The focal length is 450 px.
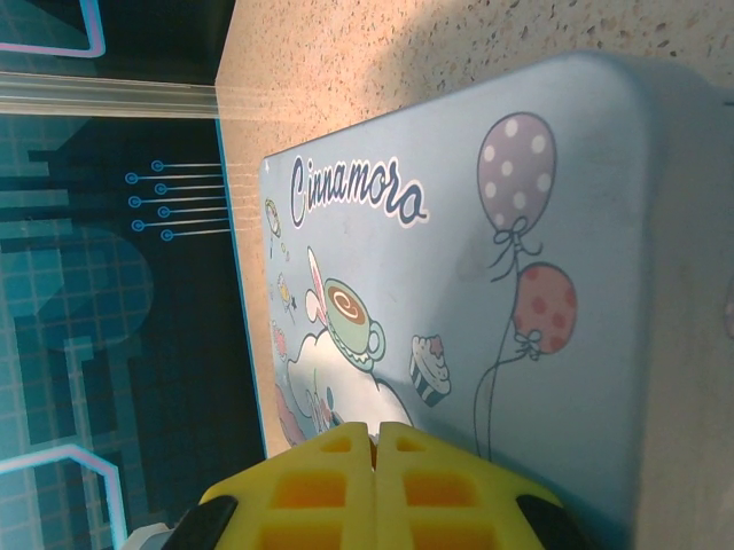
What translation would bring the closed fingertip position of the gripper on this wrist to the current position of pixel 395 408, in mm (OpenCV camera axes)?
(5, -4, 13)

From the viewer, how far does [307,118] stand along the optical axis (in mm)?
341

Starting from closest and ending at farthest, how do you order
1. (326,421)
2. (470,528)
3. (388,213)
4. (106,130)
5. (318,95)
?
1. (470,528)
2. (388,213)
3. (326,421)
4. (318,95)
5. (106,130)

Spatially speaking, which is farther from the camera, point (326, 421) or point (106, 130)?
point (106, 130)

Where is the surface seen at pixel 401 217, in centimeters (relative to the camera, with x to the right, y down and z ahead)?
(0.7, -1.3, 9.4)

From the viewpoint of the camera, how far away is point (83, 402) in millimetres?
627

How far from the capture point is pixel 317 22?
0.305 m

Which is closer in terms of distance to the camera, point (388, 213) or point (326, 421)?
point (388, 213)

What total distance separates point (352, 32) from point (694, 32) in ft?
0.647

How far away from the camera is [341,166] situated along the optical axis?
0.114 m

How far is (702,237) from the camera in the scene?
5.8 cm

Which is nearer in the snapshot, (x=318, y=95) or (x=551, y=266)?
(x=551, y=266)

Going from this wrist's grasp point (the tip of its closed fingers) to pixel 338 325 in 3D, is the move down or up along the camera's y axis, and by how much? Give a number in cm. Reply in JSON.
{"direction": "up", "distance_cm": 2.2}

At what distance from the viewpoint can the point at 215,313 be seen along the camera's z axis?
2.347 ft

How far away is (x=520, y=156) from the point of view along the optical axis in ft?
0.218

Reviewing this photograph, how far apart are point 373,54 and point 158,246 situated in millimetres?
556

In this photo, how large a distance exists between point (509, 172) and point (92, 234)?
72.3 cm

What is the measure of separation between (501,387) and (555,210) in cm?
3.1

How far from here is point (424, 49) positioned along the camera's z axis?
20.2 centimetres

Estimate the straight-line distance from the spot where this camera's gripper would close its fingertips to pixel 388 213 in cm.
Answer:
4.9

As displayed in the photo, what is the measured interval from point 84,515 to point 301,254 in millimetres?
686

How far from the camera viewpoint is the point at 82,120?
0.655 meters

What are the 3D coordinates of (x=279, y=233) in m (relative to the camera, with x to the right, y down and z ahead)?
(-0.032, -0.017, 0.162)

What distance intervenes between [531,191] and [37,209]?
747mm

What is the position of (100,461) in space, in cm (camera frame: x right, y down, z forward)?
(-38.0, 25.7, 62.9)

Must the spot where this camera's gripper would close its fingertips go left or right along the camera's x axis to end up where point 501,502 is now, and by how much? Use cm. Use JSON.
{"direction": "right", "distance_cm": 1.7}

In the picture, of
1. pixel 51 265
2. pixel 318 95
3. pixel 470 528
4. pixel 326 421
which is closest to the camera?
pixel 470 528
